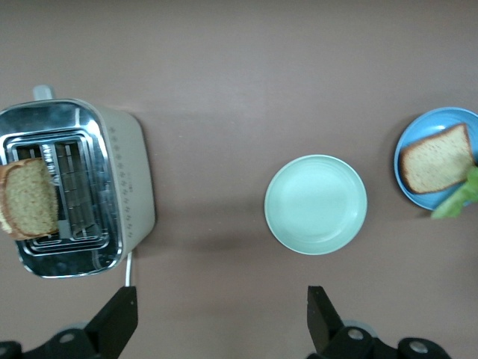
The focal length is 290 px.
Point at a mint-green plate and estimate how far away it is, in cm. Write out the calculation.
Location: (316, 196)
Opposite edges: (264, 204), (367, 204)
Size in pixels = 367 - 264 = 103 px
Actual size ≈ 20.2 cm
Distance = focal length * actual size / size in pixels = 290 * 20.2 / 103 = 56.9 cm
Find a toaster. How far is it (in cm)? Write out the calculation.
Location: (90, 145)
Opposite edges: (62, 99), (95, 273)
Size in pixels = sqrt((95 - 62)^2 + (273 - 99)^2) = 177 px
Actual size ≈ 24.2 cm
Distance = focal length * actual size / size in pixels = 290 * 24.2 / 177 = 39.6 cm
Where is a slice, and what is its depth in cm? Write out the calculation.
Location: (437, 162)
Opposite edges: (427, 136), (448, 186)
Size in pixels = sqrt((448 - 427)^2 + (186 - 136)^2) = 54 px
Actual size ≈ 10.7 cm
Distance = focal length * actual size / size in pixels = 290 * 10.7 / 54 = 57.5 cm
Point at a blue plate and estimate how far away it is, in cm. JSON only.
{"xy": [432, 123], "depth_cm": 56.2}
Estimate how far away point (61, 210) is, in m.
0.400
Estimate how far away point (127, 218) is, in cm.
43.1
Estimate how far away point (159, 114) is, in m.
0.559
